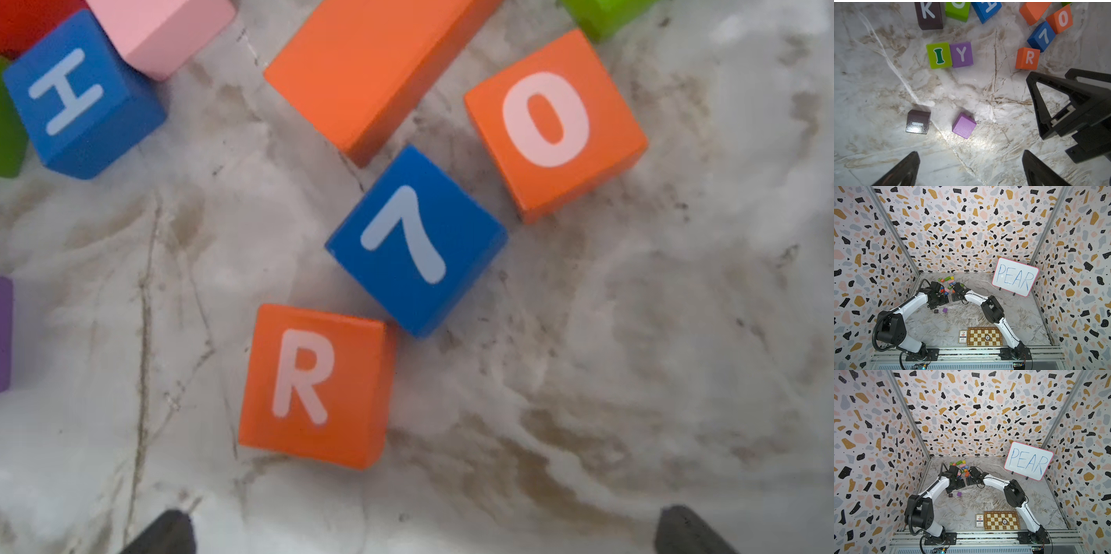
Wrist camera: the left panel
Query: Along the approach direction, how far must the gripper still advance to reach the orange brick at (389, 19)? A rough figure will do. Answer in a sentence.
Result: In the gripper's forward direction, the gap from the tips to the orange brick at (389, 19) measures 7 centimetres.
